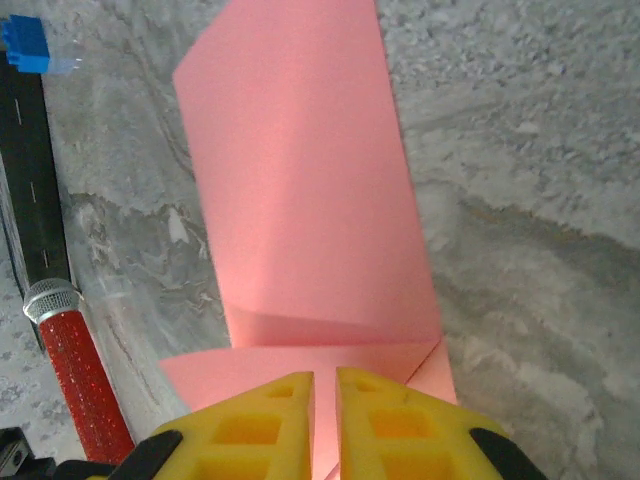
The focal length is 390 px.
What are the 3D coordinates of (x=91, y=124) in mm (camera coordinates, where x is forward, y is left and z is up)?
(262, 156, 79)

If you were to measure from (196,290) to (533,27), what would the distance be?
16.5 centimetres

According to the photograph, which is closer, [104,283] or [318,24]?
[318,24]

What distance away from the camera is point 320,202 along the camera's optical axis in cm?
10.7

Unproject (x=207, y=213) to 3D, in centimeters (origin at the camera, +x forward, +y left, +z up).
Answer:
(16.0, 4.7, 1.1)

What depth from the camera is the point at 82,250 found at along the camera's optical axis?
0.374 m

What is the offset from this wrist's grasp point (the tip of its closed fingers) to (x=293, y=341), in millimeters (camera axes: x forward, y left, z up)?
(16, 9, 7)

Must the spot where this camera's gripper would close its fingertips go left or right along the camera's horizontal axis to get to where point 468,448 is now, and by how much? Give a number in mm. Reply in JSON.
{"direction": "right", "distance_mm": 21}

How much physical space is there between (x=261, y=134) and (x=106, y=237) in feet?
0.744

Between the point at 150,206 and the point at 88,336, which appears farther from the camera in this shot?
the point at 88,336

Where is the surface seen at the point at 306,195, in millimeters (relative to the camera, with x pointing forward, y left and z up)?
(110, 4, 13)

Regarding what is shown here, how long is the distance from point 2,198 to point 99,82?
0.349 meters

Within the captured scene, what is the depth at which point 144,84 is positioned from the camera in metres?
0.181

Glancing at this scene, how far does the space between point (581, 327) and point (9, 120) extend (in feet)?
1.483

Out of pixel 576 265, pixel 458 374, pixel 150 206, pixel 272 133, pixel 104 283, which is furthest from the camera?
pixel 104 283

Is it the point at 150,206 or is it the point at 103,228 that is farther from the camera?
the point at 103,228

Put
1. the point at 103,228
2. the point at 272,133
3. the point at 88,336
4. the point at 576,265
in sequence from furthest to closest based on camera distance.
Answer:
1. the point at 88,336
2. the point at 103,228
3. the point at 272,133
4. the point at 576,265

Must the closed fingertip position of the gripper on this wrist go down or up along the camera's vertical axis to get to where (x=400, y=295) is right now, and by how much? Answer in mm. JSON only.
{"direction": "up", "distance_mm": 22}

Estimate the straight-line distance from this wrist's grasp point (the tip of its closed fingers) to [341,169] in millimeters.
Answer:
54

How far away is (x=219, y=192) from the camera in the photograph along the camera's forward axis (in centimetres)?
14.8

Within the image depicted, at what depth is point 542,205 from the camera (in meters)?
0.066

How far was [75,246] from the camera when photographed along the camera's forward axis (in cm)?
40.2

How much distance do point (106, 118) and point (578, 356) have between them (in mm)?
261

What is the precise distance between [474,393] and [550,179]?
47 millimetres

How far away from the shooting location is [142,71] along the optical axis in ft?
0.590

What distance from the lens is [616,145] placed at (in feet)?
0.186

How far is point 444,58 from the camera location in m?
0.073
